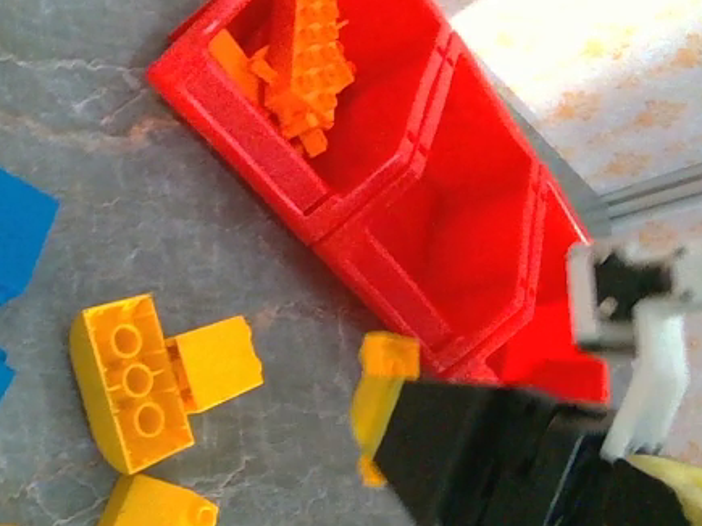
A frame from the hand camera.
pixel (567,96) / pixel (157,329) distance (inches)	23.9
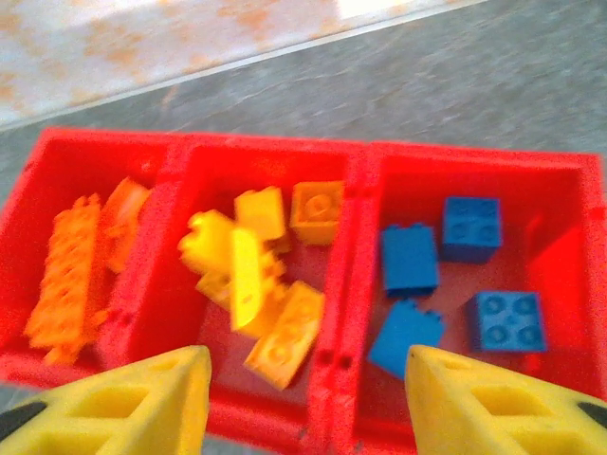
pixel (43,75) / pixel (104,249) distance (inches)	9.8
